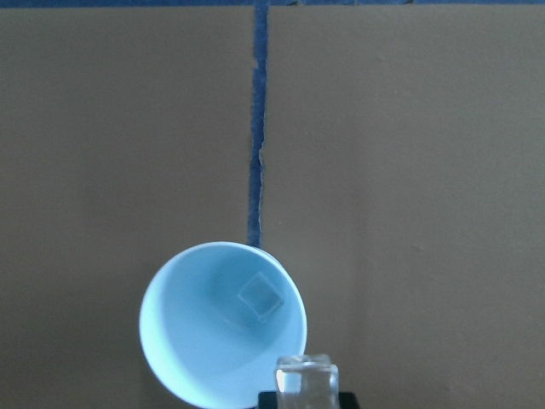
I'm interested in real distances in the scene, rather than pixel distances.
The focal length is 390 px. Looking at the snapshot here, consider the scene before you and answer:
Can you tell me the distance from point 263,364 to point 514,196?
0.19m

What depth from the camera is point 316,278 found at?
26.0 centimetres

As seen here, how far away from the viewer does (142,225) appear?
0.27 metres

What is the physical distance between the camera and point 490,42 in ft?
0.83

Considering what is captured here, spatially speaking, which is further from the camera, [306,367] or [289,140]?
[289,140]

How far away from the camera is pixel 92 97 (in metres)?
0.27

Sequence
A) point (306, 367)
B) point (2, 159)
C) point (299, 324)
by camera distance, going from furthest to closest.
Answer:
point (2, 159), point (299, 324), point (306, 367)

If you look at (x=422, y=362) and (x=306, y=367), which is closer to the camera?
(x=306, y=367)

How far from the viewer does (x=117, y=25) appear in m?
0.27

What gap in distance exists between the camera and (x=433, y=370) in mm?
254

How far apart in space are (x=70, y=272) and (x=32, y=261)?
0.093 feet

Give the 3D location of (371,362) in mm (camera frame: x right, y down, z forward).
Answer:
(64, 104, 257)

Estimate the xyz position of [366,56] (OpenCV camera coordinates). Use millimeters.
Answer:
(61, -97, 260)

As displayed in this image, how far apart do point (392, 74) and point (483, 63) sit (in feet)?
0.19

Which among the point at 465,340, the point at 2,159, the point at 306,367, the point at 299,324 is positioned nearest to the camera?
the point at 306,367

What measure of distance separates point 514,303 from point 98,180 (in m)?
0.29

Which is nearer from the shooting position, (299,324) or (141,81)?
(299,324)

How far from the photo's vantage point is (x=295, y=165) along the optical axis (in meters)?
0.26

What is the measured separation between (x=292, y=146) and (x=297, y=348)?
0.434 feet

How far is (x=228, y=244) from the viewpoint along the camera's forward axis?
179mm

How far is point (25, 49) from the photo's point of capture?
27.6cm

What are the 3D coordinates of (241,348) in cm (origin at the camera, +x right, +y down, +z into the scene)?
(-1.9, 8.7, 23.5)

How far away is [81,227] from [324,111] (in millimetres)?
184
